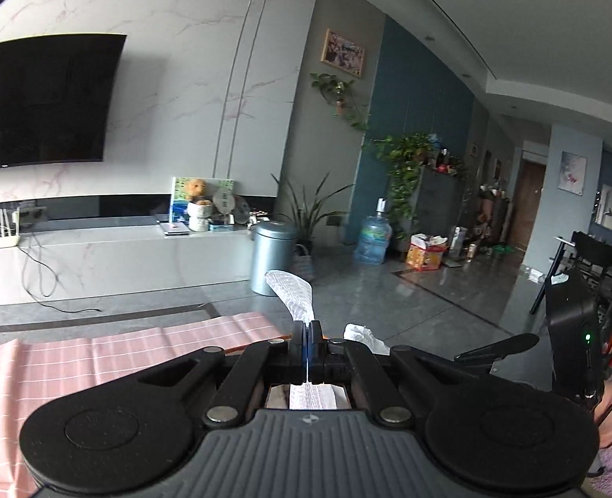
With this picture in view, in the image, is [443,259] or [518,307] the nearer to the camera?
[518,307]

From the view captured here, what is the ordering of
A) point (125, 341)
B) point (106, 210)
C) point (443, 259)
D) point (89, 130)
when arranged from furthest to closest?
point (443, 259) → point (106, 210) → point (89, 130) → point (125, 341)

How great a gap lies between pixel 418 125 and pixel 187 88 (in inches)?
91.62

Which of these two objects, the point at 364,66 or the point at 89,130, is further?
the point at 364,66

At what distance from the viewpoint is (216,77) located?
1.526 meters

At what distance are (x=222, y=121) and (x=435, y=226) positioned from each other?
2415 millimetres

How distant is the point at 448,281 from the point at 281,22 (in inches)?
101.61

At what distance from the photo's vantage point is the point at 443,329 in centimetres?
165.2

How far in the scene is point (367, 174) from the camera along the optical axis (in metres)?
2.551

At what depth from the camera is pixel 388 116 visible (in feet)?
8.157

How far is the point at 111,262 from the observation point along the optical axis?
128.6cm

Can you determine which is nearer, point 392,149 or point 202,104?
point 202,104

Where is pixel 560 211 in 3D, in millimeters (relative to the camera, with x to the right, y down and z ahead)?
(3555, -558, 2972)

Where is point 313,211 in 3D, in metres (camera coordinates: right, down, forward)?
(0.052, -0.259, 2.057)

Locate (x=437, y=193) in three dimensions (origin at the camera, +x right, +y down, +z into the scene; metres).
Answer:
(1.366, -0.586, 2.822)

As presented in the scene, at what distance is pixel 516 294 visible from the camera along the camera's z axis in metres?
2.493

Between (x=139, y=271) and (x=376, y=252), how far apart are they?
1.937m

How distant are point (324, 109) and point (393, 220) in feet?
4.138

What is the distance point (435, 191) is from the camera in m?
2.781

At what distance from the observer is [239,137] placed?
69.71 inches

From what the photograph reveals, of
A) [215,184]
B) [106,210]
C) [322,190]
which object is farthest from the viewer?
[322,190]

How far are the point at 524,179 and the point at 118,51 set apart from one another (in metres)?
6.182

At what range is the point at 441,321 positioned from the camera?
5.727 feet
